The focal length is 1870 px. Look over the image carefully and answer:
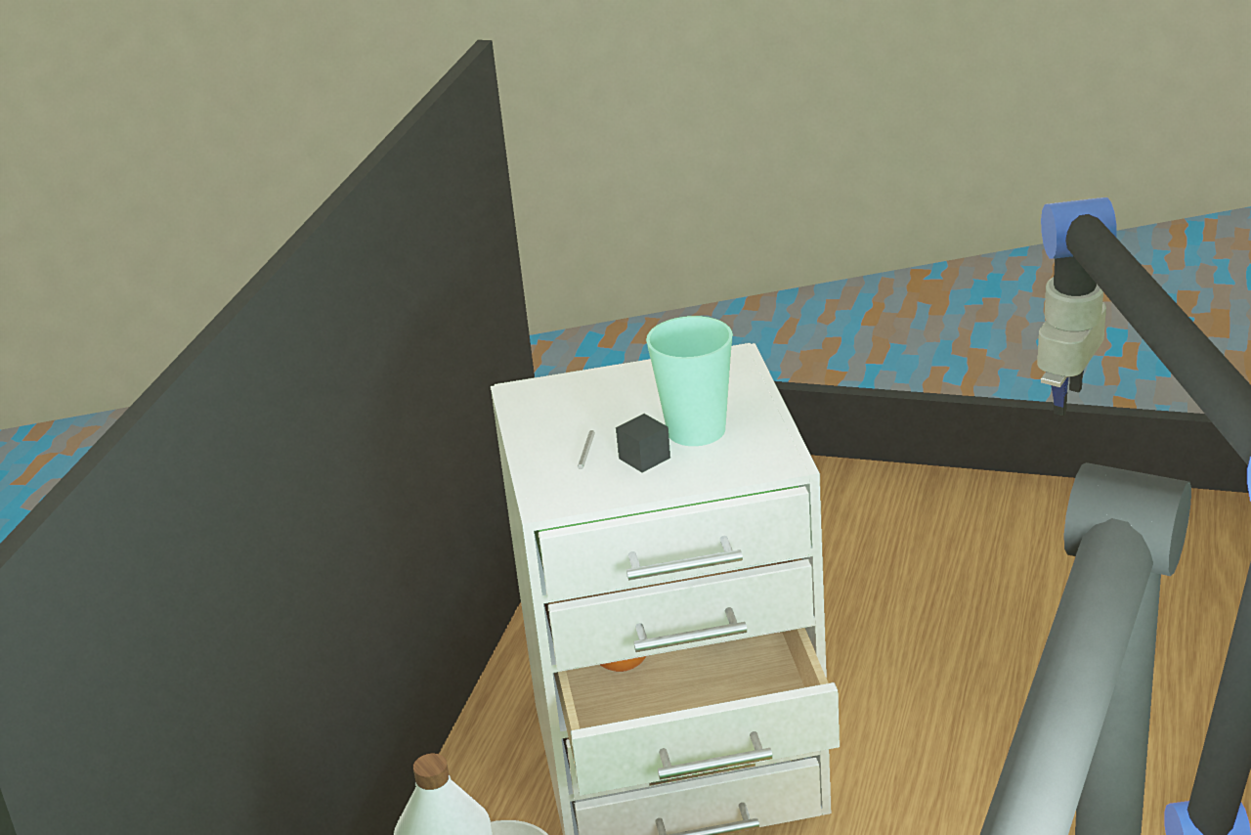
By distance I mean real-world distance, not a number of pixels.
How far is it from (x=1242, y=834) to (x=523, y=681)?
853 mm

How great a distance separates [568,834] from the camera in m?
1.94

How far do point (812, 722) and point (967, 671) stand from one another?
438mm

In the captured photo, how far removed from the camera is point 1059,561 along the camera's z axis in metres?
2.33

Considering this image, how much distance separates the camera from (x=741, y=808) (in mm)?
1941

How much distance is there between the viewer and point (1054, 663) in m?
1.25

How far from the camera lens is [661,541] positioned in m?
1.76

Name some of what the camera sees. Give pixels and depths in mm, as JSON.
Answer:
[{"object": "block", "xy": [643, 443], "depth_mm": 1778}]

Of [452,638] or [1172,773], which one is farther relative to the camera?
[452,638]

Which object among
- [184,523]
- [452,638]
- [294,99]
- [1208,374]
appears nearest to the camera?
[1208,374]

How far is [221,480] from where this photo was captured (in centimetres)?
181.5

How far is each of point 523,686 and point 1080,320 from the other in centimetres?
77.5

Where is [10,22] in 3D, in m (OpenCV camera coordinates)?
(-1.366, -0.876, 4.145)

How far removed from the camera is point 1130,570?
129.2cm

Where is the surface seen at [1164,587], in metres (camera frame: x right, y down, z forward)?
(0.657, 0.207, 2.275)

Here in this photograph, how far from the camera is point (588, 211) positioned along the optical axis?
4.68 metres

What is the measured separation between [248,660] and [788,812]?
584 mm

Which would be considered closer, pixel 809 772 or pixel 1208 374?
pixel 1208 374
